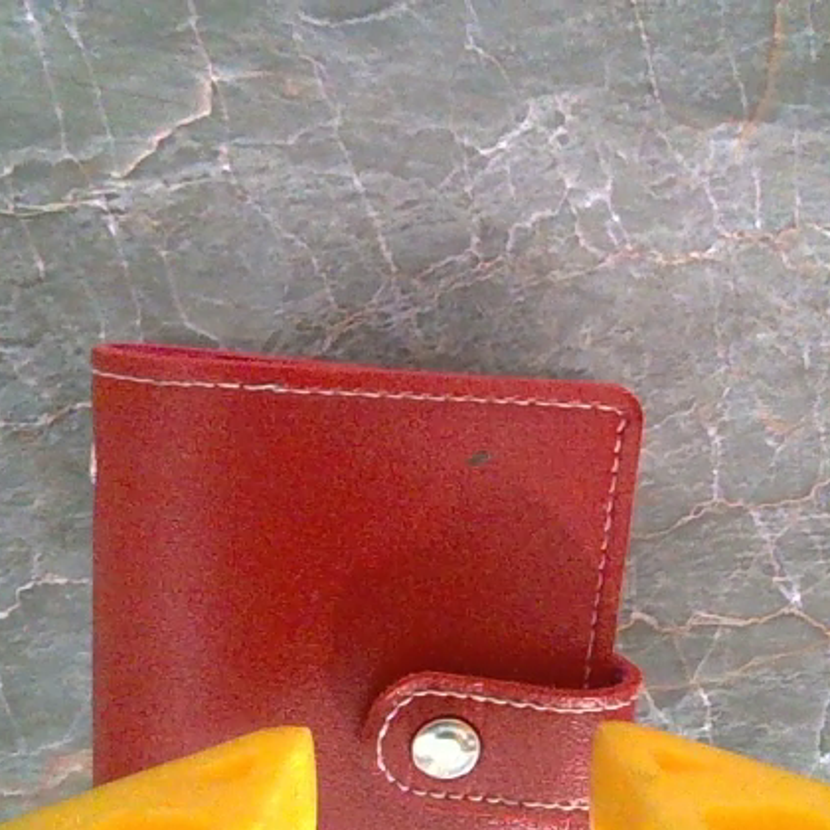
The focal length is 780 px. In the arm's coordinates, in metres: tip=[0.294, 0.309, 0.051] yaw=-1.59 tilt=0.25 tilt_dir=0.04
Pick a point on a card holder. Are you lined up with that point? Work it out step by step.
Card holder: pixel (342, 574)
Spot straight below the gripper: (452, 712)
Offset right in the picture: about -0.014 m
Offset up in the picture: about 0.019 m
Picture right, in the arm's axes = (cos(yaw), sin(yaw)) = (cos(-1.59), sin(-1.59)) = (-0.019, -1.000)
Picture up, in the arm's axes = (-sin(yaw), cos(yaw)) = (1.000, -0.019)
Move = offset right * picture right + offset up * picture up = -0.014 * (-0.019, -1.000) + 0.019 * (1.000, -0.019) = (0.019, 0.014) m
New position = tip + move = (0.294, 0.309) + (0.019, 0.014) = (0.313, 0.323) m
Distance to move = sqrt(0.019^2 + 0.014^2) = 0.024 m
Lined up (within 0.02 m)? 0.024 >= 0.02, so no
